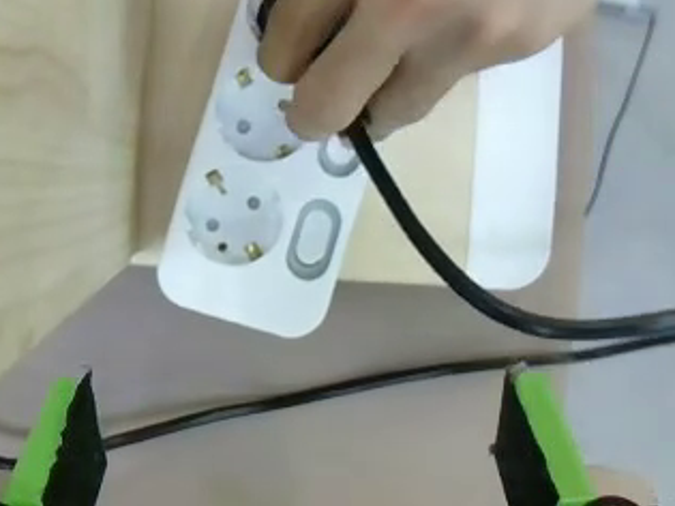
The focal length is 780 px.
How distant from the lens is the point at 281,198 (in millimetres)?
302

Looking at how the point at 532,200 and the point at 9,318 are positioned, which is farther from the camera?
the point at 532,200

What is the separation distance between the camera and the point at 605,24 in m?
1.34

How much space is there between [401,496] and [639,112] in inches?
45.54

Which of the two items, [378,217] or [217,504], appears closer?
[378,217]

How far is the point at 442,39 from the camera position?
19.9 centimetres

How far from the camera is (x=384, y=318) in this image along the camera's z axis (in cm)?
40.3

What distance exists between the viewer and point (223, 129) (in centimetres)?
29.9

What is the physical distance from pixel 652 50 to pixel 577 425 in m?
0.72

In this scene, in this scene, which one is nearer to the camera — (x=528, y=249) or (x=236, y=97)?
(x=236, y=97)

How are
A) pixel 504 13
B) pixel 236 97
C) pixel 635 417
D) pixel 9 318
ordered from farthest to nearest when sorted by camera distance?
pixel 635 417
pixel 236 97
pixel 504 13
pixel 9 318

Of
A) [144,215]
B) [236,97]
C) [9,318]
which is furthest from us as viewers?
[144,215]

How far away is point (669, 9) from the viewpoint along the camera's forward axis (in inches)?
53.44

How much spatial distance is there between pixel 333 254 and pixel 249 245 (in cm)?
3.3

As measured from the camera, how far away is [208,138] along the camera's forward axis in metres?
0.30

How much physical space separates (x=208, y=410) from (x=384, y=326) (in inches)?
3.97

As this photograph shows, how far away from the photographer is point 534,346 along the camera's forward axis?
41.5 cm

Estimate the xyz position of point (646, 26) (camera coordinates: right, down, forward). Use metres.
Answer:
(0.591, -0.415, 1.354)

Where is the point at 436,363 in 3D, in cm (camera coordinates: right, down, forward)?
(5.2, 5.9, 40.8)

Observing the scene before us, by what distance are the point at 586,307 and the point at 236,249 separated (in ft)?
3.92

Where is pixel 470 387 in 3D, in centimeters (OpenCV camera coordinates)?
(7.2, 7.2, 41.2)

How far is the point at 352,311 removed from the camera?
40.1cm

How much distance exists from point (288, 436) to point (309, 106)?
22.9 centimetres
